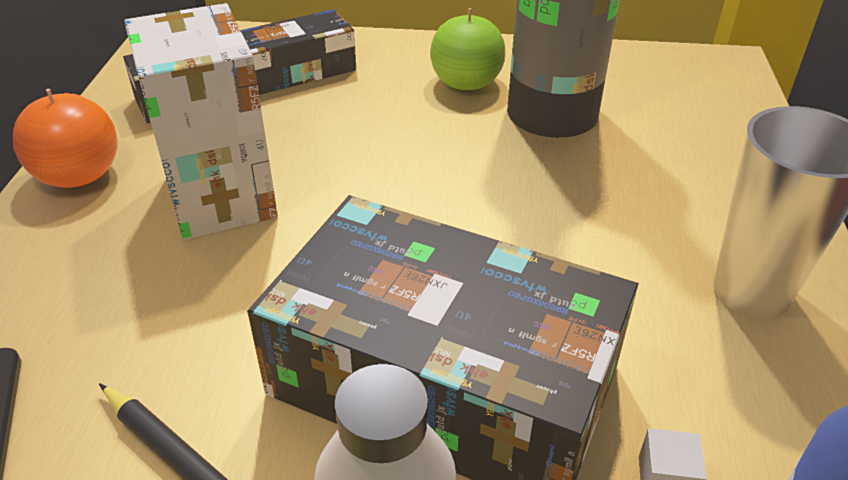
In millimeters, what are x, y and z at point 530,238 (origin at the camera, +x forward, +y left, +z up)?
(530, -72, 1)

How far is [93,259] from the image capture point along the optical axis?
1.682 ft

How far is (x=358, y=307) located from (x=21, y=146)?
11.76 inches

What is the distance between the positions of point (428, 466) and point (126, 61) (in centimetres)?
49.0

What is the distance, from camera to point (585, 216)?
1.796ft

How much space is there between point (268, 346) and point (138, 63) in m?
0.188

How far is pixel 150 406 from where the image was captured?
1.394ft

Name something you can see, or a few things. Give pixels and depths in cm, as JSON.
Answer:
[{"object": "cup", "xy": [782, 208], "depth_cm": 41.4}, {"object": "box", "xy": [453, 327], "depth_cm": 37.7}]

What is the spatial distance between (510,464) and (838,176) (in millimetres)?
219

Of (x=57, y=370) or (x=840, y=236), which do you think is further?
(x=840, y=236)

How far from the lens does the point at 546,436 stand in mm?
342

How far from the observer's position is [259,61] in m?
0.648

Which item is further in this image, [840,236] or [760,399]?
[840,236]

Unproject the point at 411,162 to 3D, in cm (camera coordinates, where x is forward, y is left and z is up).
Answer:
(59.5, 1.0, 5.9)

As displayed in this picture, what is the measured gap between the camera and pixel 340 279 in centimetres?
40.2

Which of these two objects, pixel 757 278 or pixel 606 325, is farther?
pixel 757 278

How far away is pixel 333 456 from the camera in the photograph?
0.267 m

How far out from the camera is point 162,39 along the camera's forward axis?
1.561ft
